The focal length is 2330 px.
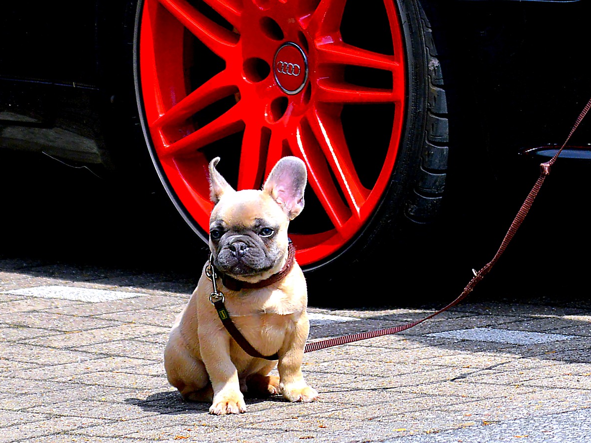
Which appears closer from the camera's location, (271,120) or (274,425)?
(274,425)

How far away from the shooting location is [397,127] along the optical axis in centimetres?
780

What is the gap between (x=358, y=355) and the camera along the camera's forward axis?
7.14 metres

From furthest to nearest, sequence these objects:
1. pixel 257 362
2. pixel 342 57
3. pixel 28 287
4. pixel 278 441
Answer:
pixel 28 287 > pixel 342 57 > pixel 257 362 > pixel 278 441

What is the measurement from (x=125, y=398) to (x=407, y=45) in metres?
1.89

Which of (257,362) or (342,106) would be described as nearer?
(257,362)

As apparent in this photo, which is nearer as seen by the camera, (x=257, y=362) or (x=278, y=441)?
(x=278, y=441)

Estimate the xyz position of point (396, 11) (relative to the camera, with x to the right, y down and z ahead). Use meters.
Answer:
(0.33, -0.69, 7.67)

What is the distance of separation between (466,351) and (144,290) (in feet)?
8.51

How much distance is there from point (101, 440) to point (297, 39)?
3.07 metres

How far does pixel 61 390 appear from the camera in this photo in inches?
257

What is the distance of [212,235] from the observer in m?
6.01

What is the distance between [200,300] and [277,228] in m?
0.30

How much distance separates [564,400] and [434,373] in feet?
2.64

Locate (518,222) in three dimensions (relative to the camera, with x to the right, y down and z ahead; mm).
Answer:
(654, 2, 6838)

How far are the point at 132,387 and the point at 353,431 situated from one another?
50.9 inches

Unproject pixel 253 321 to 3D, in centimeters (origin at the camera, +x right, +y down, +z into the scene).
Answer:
(-11, 26, 601)

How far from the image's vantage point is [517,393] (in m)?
6.02

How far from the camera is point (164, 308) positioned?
868 centimetres

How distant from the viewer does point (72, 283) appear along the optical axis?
385 inches

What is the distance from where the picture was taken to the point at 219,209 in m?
6.00

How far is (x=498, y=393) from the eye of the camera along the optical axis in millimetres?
6060

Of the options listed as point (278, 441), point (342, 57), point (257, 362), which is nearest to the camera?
point (278, 441)
